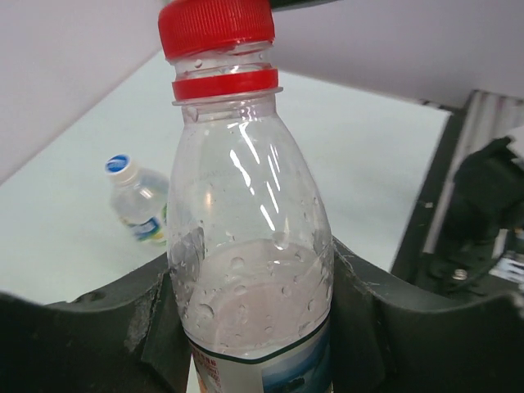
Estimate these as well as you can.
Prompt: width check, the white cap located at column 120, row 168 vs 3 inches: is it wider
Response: No

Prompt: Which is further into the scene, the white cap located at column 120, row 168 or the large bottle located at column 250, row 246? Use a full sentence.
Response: Seen from the camera, of the white cap located at column 120, row 168 and the large bottle located at column 250, row 246 the further one is the white cap.

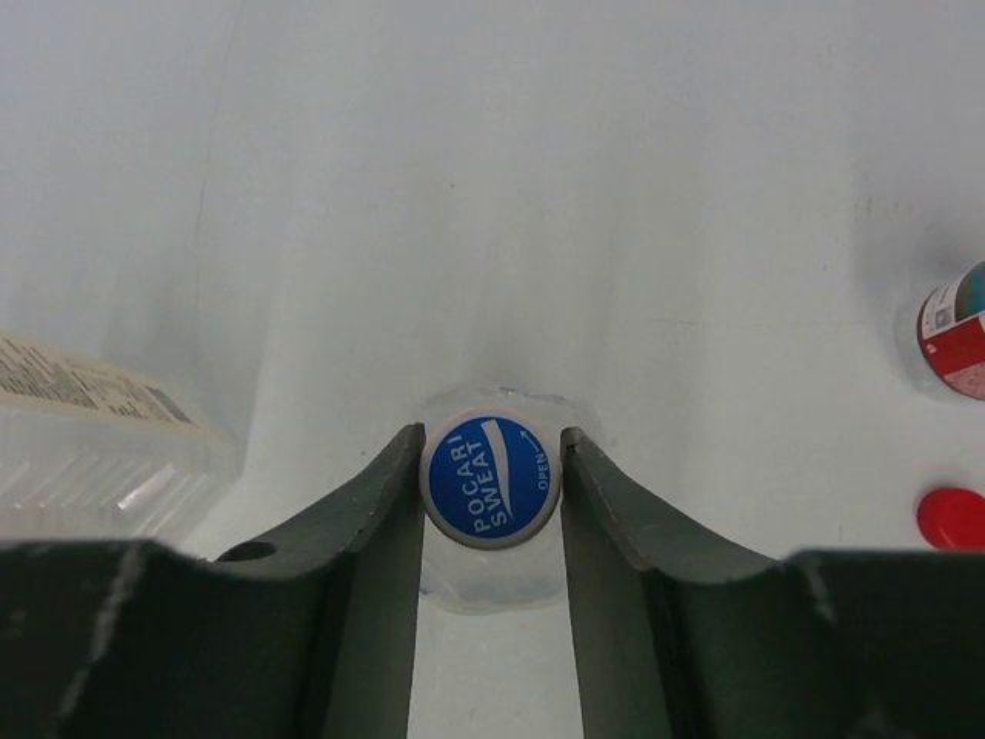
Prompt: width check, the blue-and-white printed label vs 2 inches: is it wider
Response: No

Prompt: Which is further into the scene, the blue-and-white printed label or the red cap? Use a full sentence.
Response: Seen from the camera, of the blue-and-white printed label and the red cap the further one is the red cap.

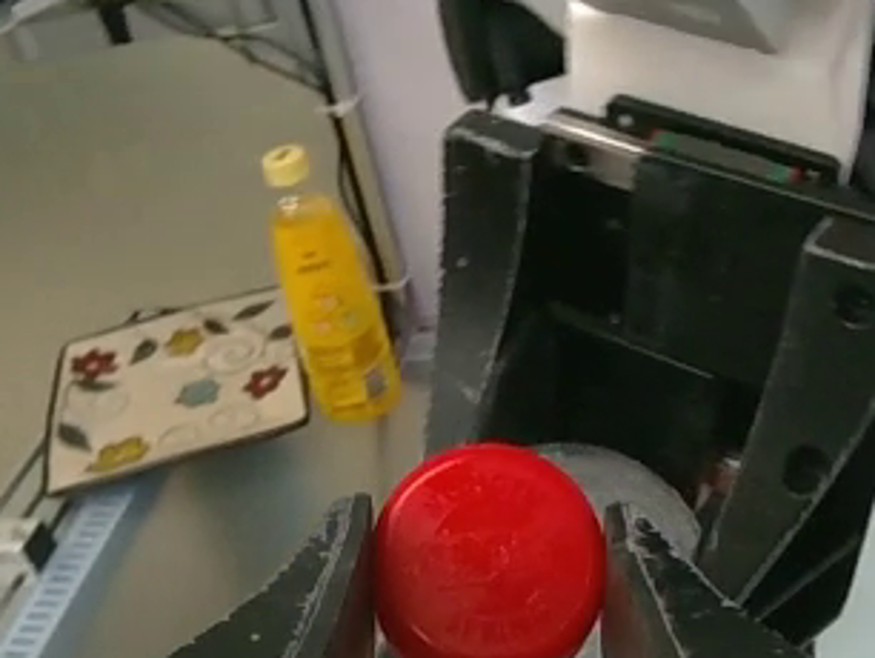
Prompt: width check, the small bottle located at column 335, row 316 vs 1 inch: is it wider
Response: Yes

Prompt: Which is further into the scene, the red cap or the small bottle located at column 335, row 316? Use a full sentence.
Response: Seen from the camera, of the red cap and the small bottle located at column 335, row 316 the further one is the small bottle.

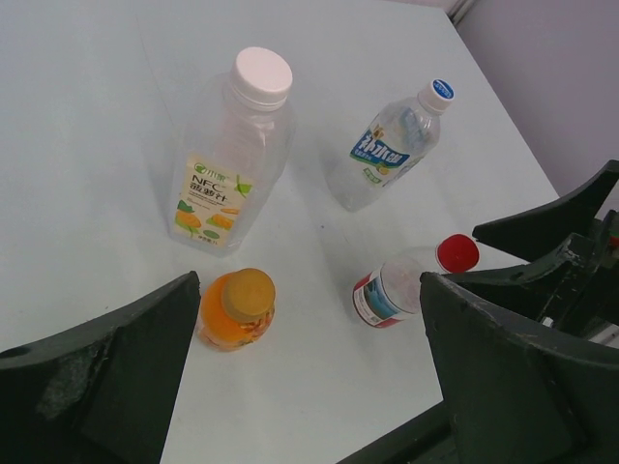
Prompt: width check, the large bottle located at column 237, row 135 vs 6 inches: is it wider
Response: No

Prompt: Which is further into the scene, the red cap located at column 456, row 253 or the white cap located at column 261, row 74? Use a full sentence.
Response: Seen from the camera, of the red cap located at column 456, row 253 and the white cap located at column 261, row 74 the further one is the red cap.

